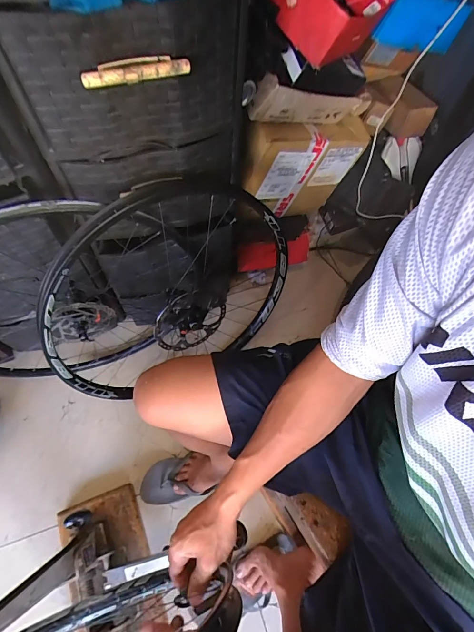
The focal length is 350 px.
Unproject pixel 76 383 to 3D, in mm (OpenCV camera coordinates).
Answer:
(-355, 150, 766)

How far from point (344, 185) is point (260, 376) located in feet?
2.169

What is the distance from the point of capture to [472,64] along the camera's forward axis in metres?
0.767

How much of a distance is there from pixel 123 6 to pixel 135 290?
1.879 ft

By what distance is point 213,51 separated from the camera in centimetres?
51.5

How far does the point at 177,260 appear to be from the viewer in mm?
803

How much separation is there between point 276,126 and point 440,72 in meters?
0.441

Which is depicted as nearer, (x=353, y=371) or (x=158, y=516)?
(x=353, y=371)

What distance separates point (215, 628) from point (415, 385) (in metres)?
0.285

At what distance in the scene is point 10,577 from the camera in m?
0.820

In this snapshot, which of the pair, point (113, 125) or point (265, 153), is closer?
point (113, 125)

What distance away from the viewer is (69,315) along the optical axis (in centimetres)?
73.7

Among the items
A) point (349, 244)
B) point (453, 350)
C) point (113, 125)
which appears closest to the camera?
point (453, 350)

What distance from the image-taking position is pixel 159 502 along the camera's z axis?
0.882m

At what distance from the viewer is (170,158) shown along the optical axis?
23.85 inches

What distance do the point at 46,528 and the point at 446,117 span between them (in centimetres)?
140.3

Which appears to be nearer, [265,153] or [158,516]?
[265,153]

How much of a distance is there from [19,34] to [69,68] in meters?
0.057

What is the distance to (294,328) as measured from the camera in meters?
1.134

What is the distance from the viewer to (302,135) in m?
0.722

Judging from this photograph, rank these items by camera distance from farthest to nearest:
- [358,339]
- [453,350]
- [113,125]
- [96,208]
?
[96,208], [113,125], [358,339], [453,350]

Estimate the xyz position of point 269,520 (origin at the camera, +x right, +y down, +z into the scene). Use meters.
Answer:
(0.082, 0.524, 0.889)

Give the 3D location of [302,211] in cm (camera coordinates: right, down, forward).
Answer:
(19.0, -30.1, 100.1)
